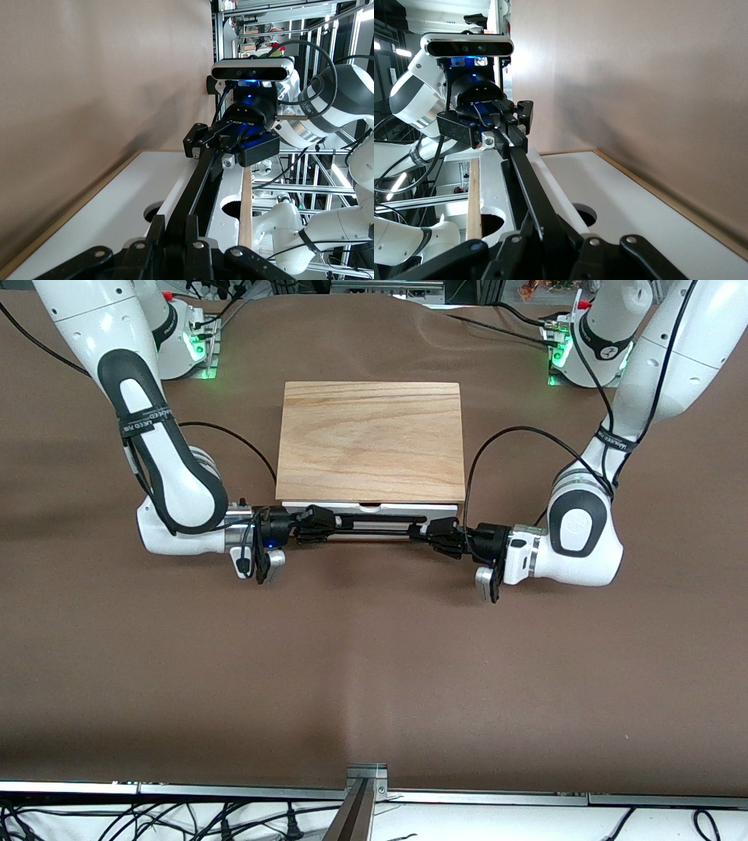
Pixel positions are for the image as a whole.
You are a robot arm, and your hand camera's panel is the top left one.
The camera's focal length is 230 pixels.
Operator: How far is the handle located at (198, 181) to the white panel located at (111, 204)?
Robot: 141 mm
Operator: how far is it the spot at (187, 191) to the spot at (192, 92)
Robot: 721 mm
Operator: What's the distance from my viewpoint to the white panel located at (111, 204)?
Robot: 280 mm
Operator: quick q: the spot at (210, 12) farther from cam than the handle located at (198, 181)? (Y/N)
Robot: Y
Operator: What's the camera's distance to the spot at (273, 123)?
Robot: 346 mm
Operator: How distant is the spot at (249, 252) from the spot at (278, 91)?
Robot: 286 mm
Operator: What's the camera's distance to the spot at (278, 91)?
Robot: 340 mm
